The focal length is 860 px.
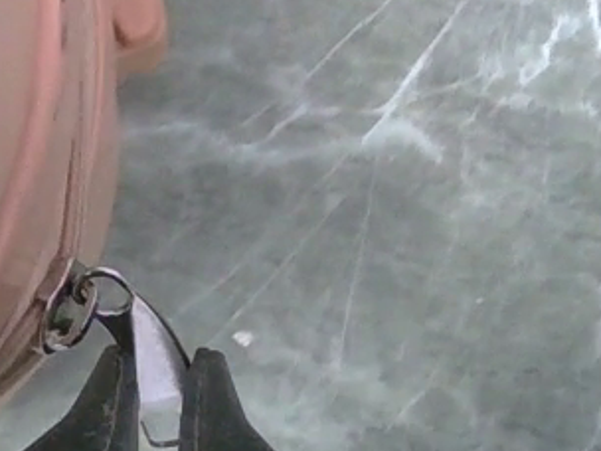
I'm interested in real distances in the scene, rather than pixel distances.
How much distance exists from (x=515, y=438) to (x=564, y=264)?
5.3 centimetres

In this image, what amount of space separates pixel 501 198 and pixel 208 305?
9.2cm

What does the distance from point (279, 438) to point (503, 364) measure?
0.07 metres

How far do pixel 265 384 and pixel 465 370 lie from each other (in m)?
0.06

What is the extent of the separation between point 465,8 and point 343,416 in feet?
0.41

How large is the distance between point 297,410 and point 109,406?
14.4 cm

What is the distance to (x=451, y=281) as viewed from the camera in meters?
0.26

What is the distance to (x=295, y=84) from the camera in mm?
258

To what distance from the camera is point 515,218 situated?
26.0 cm

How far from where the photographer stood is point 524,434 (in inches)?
9.95

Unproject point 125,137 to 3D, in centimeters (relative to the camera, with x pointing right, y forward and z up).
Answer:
(-5.2, 25.0, 2.6)

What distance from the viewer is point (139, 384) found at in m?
0.12

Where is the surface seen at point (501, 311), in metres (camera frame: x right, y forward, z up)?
(0.058, 0.256, -0.025)

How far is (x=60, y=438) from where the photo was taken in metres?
0.10

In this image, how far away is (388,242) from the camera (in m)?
0.26

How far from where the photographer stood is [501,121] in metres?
0.26

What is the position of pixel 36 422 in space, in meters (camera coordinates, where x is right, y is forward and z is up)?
(-0.076, 0.238, -0.057)

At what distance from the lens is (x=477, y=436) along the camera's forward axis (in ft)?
0.82
